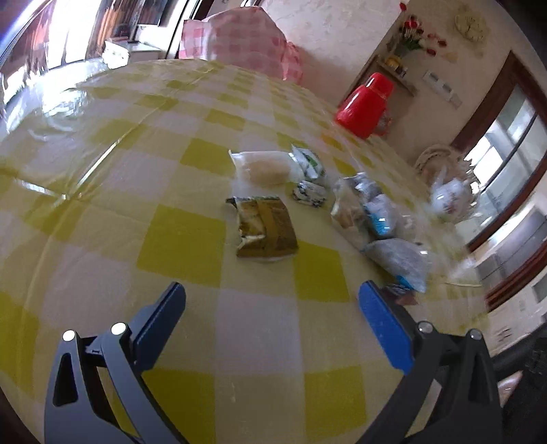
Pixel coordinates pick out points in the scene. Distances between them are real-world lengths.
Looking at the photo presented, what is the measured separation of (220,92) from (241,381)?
1.509 feet

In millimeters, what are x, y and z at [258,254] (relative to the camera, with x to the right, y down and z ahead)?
(-11, 21, 152)

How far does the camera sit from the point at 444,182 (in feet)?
1.764

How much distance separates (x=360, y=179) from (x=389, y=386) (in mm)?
276

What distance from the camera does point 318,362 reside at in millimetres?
122

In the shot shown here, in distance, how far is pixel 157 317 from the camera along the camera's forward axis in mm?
75

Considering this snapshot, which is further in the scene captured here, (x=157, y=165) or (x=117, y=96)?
(x=117, y=96)

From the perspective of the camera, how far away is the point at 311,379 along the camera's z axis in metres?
0.112

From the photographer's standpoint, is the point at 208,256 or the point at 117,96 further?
the point at 117,96

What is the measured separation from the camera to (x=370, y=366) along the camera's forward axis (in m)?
0.133

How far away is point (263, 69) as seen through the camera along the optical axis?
93.7 cm

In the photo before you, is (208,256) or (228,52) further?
(228,52)

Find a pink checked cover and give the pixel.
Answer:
(239, 40)

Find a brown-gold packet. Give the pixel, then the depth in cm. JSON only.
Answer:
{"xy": [264, 226], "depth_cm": 15.3}

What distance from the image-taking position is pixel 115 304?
3.53 inches

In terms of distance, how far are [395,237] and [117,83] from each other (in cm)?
51.5

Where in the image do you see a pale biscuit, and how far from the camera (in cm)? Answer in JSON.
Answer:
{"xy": [263, 168], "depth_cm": 21.3}

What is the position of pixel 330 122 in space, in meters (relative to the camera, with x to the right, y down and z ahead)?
(0.176, -0.316, 0.574)

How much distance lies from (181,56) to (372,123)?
1.003m

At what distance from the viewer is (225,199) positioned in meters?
0.174
